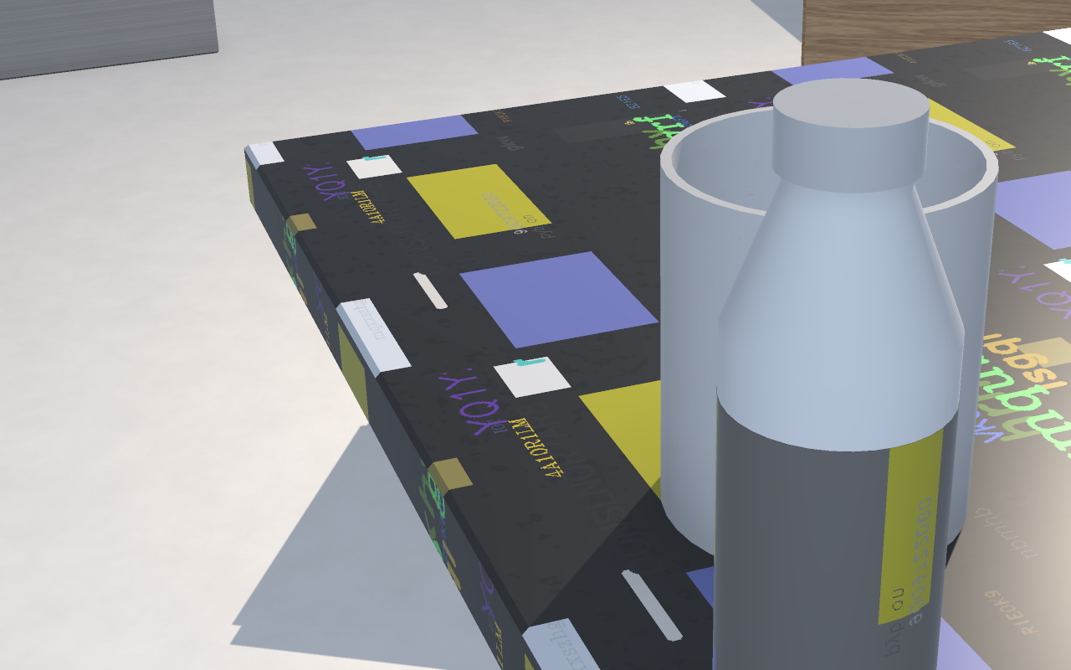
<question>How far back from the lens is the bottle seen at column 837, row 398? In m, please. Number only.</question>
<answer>0.337</answer>
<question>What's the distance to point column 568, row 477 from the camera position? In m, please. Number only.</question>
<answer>0.518</answer>
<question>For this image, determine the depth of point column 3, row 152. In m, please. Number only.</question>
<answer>2.787</answer>
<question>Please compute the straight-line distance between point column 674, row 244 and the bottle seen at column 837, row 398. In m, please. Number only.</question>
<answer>0.125</answer>
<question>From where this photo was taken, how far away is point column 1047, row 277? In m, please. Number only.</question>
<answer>0.634</answer>
